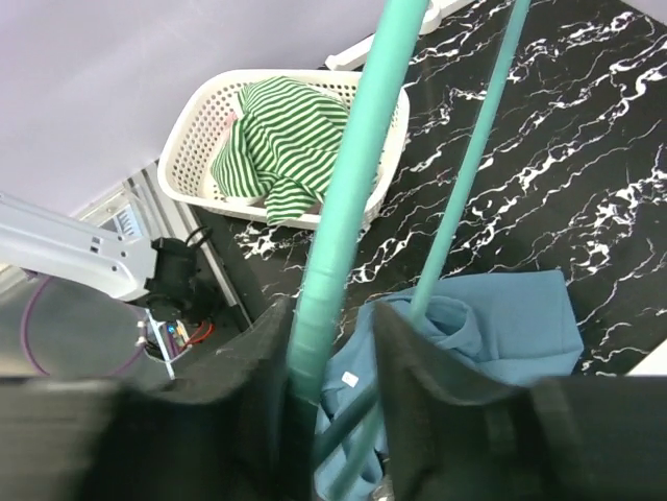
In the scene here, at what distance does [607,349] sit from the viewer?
0.45 meters

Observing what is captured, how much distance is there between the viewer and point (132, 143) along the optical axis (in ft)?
2.26

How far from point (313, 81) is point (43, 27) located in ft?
1.15

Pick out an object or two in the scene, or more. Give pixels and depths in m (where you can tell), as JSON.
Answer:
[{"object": "white basket", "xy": [203, 124], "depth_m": 0.667}, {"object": "teal hanger", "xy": [349, 188]}]

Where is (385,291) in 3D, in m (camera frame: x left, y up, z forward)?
(-0.062, -0.048, 0.535)

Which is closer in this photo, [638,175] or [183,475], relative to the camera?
[183,475]

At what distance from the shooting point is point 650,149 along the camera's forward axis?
52.2cm

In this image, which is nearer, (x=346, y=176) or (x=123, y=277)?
(x=346, y=176)

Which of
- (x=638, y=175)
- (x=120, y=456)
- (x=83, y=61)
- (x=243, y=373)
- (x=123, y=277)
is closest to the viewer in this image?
(x=120, y=456)

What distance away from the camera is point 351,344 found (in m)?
0.47

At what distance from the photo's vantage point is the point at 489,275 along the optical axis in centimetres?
50.7

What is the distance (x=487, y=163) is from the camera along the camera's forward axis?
0.57 meters

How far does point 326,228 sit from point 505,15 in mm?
746

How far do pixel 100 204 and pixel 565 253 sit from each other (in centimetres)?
74.5

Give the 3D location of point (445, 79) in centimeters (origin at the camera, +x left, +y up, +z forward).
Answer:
(-17.2, 27.9, 64.8)

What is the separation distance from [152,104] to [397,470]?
2.307 ft

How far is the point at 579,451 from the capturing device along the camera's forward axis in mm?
31

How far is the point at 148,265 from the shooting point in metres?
0.45
